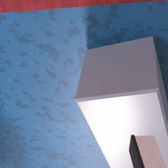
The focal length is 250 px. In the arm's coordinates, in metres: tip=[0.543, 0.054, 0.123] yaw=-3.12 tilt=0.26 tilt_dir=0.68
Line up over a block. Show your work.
Block: pixel (127, 105)
Going straight down, the gripper lands at: (56, 44)
Offset right in the image ≈ 0.049 m
Offset up in the image ≈ 0.000 m
Image right, in the arm's axes = (cos(yaw), sin(yaw)) = (cos(-3.12), sin(-3.12)) = (-1.000, -0.022)
Image up, in the arm's axes = (-sin(yaw), cos(yaw)) = (0.022, -1.000)
Move = offset right · image right + offset up · image up = 0.049 · (-1.000, -0.022) + 0.000 · (0.022, -1.000) = (-0.049, -0.001) m
Goal = tip + move = (0.543, 0.054) + (-0.049, -0.001) = (0.494, 0.053) m
Length of the move = √((-0.049)² + (-0.001)²) = 0.049 m
Lined up before the move (within 0.02 m)? 0.049 ≥ 0.02, so no
